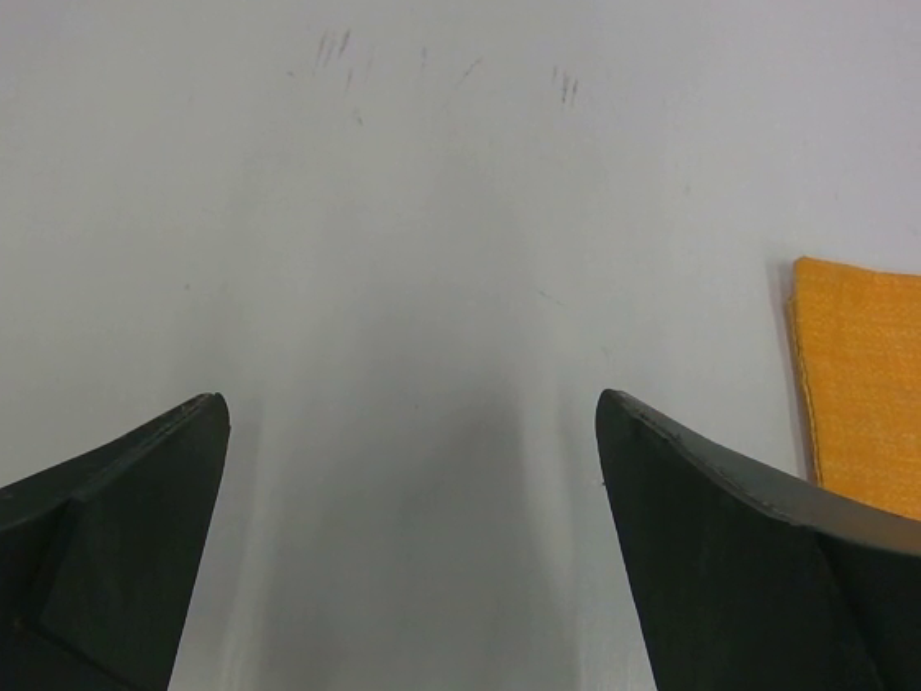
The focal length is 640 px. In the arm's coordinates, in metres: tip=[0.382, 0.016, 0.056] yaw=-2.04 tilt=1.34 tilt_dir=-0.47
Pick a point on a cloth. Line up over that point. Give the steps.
Cloth: at (852, 317)
Where the gripper would land: (411, 457)
Offset right in the picture ≈ 0.137 m
Offset up in the picture ≈ 0.041 m
Picture right, in the arm's axes = (cos(yaw), sin(yaw)) = (cos(-2.04), sin(-2.04)) = (-0.452, -0.892)
Picture up, in the arm's axes = (-sin(yaw), cos(yaw)) = (0.892, -0.452)
Move = offset right · picture right + offset up · picture up = 0.137 · (-0.452, -0.892) + 0.041 · (0.892, -0.452) = (-0.025, -0.141) m
Target = tip + move = (0.382, 0.016) + (-0.025, -0.141) = (0.357, -0.125) m
Distance to move = √((-0.025)² + (-0.141)²) = 0.143 m
Lined up before moving (within 0.02 m)? 0.143 ≥ 0.02, so no
